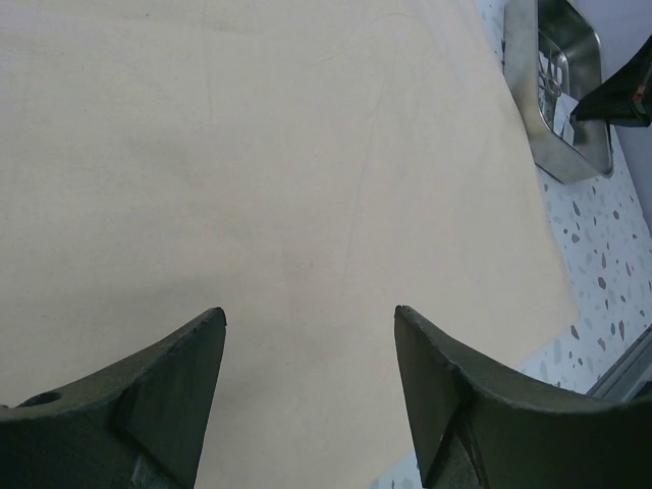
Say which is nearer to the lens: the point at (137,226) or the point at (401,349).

the point at (401,349)

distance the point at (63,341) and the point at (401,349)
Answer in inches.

5.9 in

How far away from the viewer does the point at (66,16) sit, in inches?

8.0 in

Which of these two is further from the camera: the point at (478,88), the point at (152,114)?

the point at (478,88)

